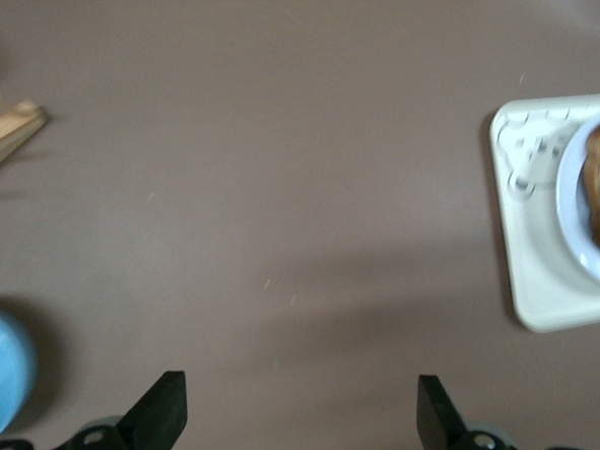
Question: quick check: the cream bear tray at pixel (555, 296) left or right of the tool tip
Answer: Right.

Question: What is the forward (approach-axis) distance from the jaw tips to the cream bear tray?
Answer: 12.1 inches.

